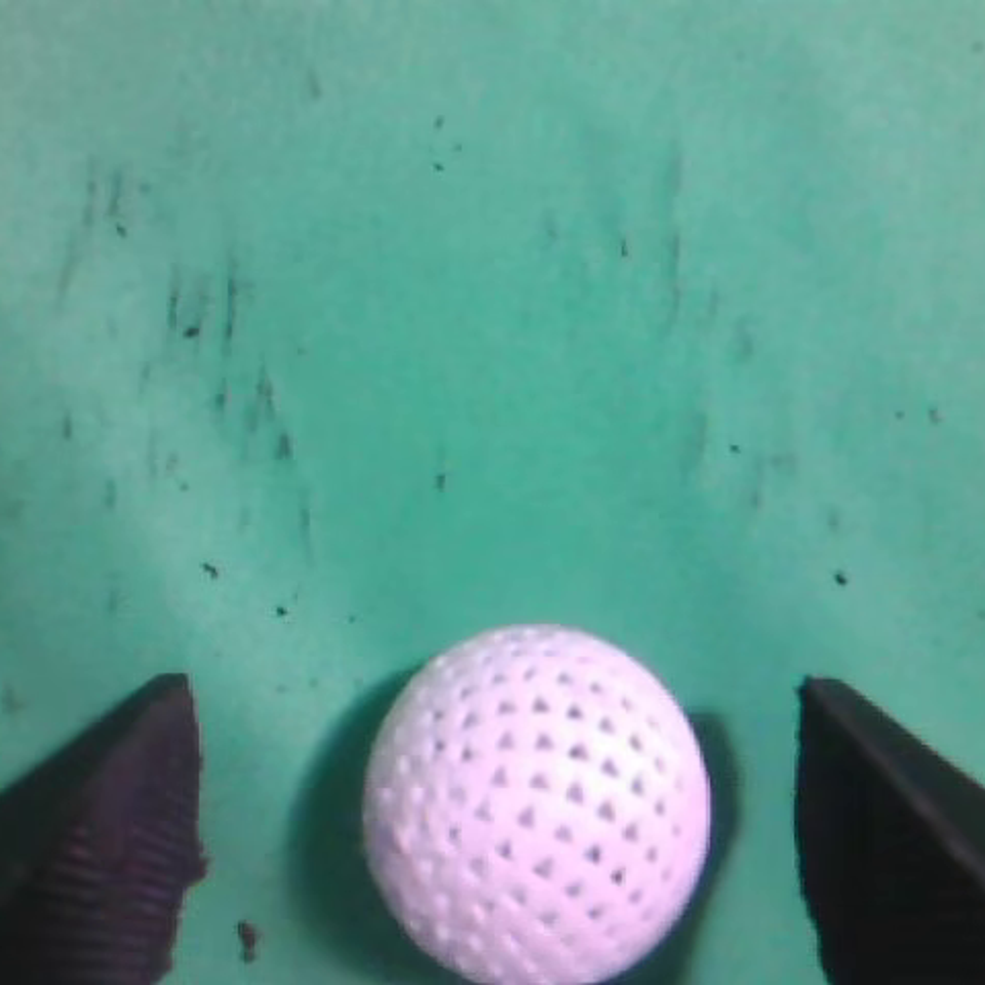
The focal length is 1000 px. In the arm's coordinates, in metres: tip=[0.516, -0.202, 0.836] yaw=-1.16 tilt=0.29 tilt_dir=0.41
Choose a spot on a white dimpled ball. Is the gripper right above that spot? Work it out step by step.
White dimpled ball: pixel (538, 811)
Spot straight below the gripper: (489, 667)
Gap right in the picture ≈ 0.004 m
Gap up in the picture ≈ -0.007 m
Picture right, in the arm's axes = (cos(yaw), sin(yaw)) = (cos(-1.16), sin(-1.16)) = (0.399, -0.917)
Picture up, in the arm's axes = (-sin(yaw), cos(yaw)) = (0.917, 0.399)
Move = gap right × picture right + gap up × picture up = 0.004 × (0.399, -0.917) + (-0.007) × (0.917, 0.399) = (-0.005, -0.006) m
Goal = tip + move = (0.516, -0.202) + (-0.005, -0.006) = (0.511, -0.208) m
Length of the move = √((-0.005)² + (-0.006)²) = 0.008 m
Lined up (within 0.02 m)? 0.008 < 0.02, so yes
